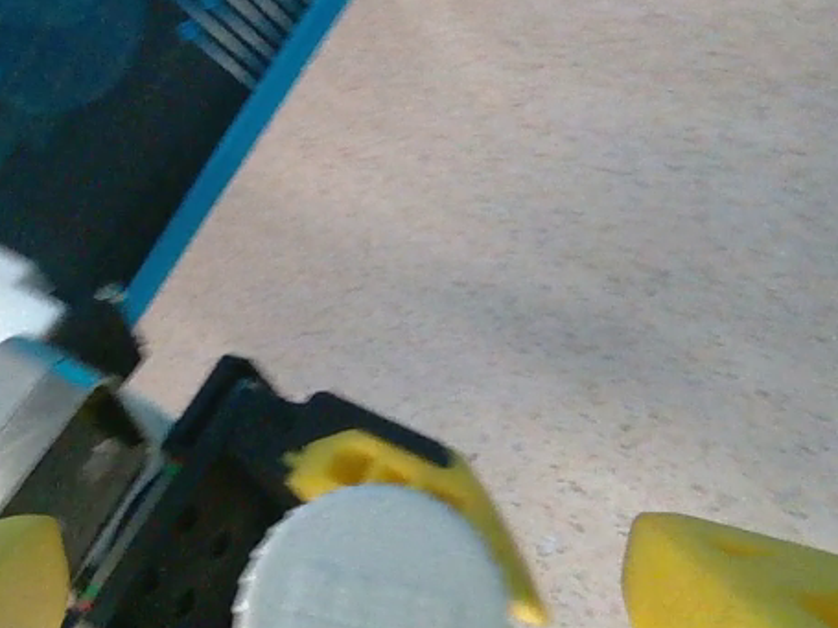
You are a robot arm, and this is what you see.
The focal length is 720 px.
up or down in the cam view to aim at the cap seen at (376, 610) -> down
